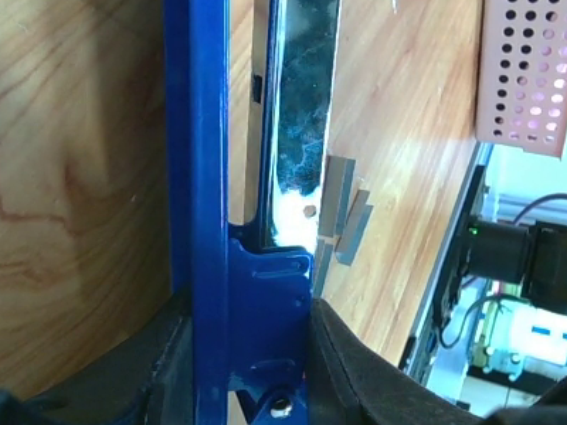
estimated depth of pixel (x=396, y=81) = 30.4 centimetres
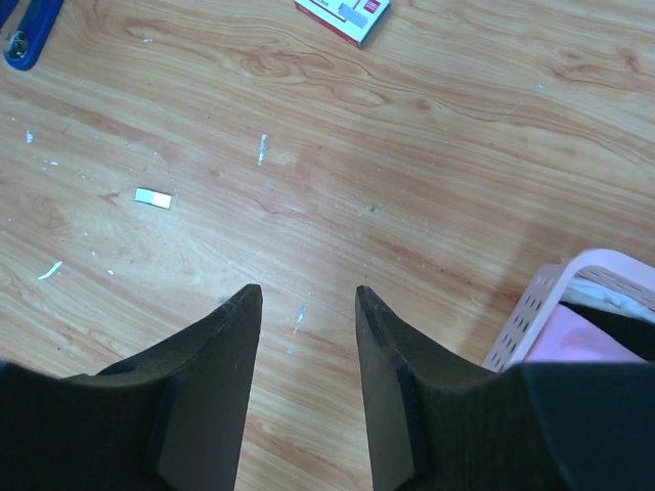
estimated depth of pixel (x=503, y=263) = 29.5 centimetres
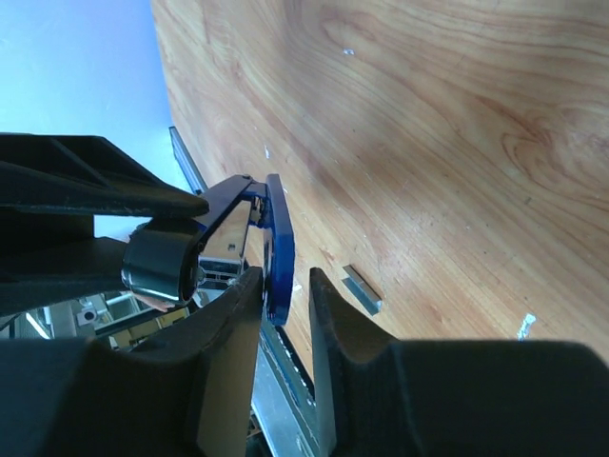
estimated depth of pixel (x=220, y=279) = 14.7 centimetres
